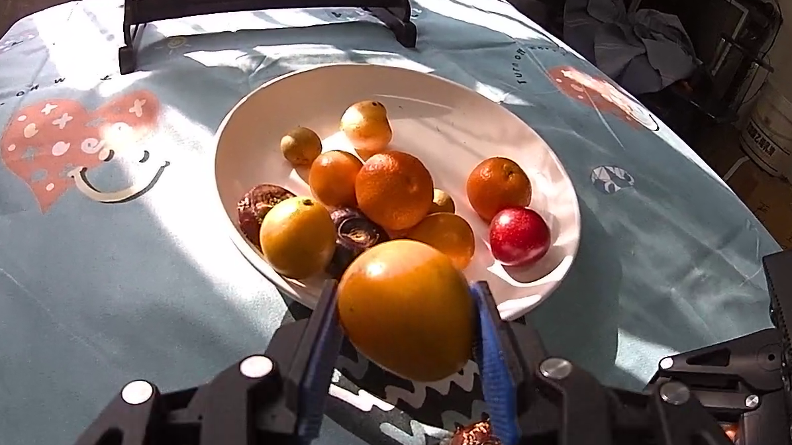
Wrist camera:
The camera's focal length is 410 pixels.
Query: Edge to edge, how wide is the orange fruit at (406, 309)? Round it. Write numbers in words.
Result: Four centimetres
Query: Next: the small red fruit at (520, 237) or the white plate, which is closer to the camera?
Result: The small red fruit
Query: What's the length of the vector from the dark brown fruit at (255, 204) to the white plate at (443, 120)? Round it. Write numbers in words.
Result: Twenty centimetres
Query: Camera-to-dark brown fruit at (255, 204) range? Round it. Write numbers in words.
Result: Twenty-one centimetres
